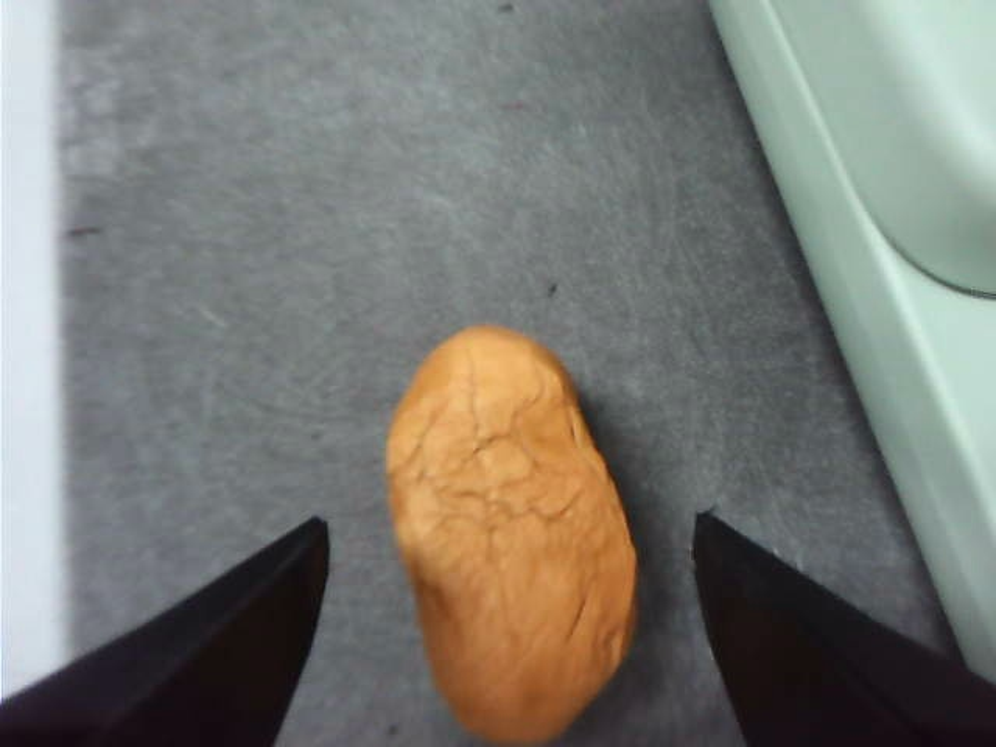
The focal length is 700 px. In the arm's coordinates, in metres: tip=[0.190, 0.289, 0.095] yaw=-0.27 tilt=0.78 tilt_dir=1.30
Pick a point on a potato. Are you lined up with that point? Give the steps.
Potato: at (511, 610)
Where the gripper would land if lowered vertically: (513, 558)
Gap right in the picture ≈ 0.000 m
Gap up in the picture ≈ -0.010 m
Picture right, in the arm's axes = (cos(yaw), sin(yaw)) = (cos(-0.27), sin(-0.27)) = (0.964, -0.267)
Picture up, in the arm's axes = (-sin(yaw), cos(yaw)) = (0.267, 0.964)
Move = gap right × picture right + gap up × picture up = 0.000 × (0.964, -0.267) + (-0.010) × (0.267, 0.964) = (-0.003, -0.010) m
Target = tip + move = (0.190, 0.289) + (-0.003, -0.010) = (0.187, 0.279) m
Length of the move = √((-0.003)² + (-0.010)²) = 0.010 m
Lined up (within 0.02 m)? 0.010 < 0.02, so yes
